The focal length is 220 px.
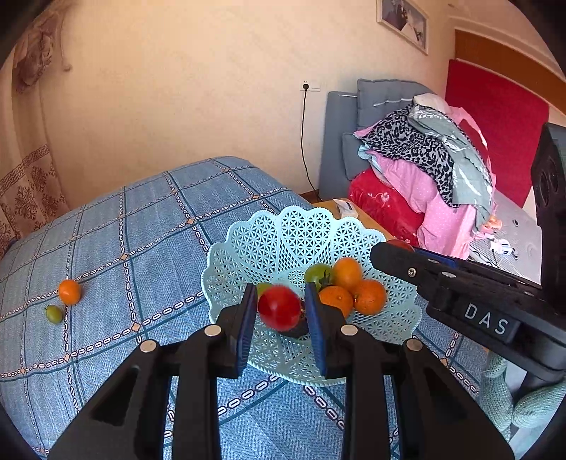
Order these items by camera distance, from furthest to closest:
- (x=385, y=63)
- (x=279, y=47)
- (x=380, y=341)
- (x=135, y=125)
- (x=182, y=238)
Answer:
(x=385, y=63) → (x=279, y=47) → (x=135, y=125) → (x=182, y=238) → (x=380, y=341)

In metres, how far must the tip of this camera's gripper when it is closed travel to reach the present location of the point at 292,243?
0.152

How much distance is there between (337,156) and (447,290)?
4.980 ft

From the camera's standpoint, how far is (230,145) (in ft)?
3.791

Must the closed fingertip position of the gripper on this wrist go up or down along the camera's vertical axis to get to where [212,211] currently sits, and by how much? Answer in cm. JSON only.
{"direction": "up", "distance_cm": 7.2}

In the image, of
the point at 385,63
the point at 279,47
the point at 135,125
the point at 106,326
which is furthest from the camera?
the point at 385,63

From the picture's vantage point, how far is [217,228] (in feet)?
1.073

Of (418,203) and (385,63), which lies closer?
(418,203)

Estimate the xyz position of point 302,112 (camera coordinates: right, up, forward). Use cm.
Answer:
(14.3, 78.9, 126.4)

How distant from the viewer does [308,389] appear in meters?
0.158

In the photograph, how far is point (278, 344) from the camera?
18.3 centimetres

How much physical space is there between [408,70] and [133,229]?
251.3 cm

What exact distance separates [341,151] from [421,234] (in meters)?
0.772

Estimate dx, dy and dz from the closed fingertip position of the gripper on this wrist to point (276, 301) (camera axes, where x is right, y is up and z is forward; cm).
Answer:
(-0.2, 0.0, -2.3)

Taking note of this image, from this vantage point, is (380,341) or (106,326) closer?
(380,341)

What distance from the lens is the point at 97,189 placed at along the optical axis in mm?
824

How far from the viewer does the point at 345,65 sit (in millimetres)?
1161

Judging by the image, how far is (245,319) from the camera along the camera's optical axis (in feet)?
0.292

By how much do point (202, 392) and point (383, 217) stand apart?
52.78 inches

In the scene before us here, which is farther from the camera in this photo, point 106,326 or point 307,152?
point 307,152

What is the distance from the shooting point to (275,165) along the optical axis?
4.597 feet

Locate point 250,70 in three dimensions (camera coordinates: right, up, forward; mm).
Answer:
(-164, 887, 933)

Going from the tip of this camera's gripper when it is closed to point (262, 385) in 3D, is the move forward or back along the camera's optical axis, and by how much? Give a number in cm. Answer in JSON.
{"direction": "forward", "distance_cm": 3.5}

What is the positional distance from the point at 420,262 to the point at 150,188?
518 mm

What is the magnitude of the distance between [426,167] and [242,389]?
3.979 feet

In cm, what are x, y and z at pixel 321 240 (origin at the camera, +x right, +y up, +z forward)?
(5.3, -0.9, 28.4)

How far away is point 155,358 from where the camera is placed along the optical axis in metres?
0.059
